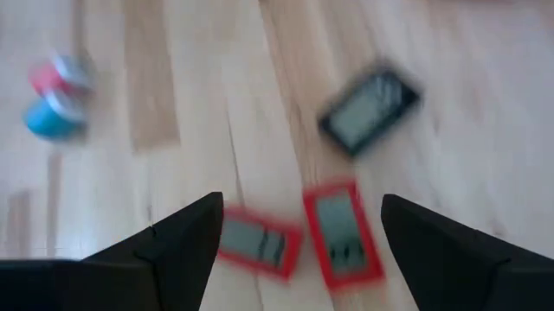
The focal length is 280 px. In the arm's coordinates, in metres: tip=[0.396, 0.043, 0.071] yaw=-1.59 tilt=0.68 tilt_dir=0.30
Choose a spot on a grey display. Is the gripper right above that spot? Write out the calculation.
Grey display: pixel (335, 212)
Where the gripper would land: (322, 217)
Offset right in the picture ≈ 0.009 m
Offset up in the picture ≈ 0.003 m
Picture right, in the arm's axes = (cos(yaw), sin(yaw)) = (cos(-1.59), sin(-1.59)) = (-0.019, -1.000)
Picture up, in the arm's axes = (-sin(yaw), cos(yaw)) = (1.000, -0.019)
Move = offset right × picture right + offset up × picture up = 0.009 × (-0.019, -1.000) + 0.003 × (1.000, -0.019) = (0.003, -0.009) m
New position = tip + move = (0.396, 0.043) + (0.003, -0.009) = (0.399, 0.034) m
Distance to move = √(0.003² + (-0.009)²) = 0.009 m
Lined up (within 0.02 m)? 0.009 < 0.02, so yes
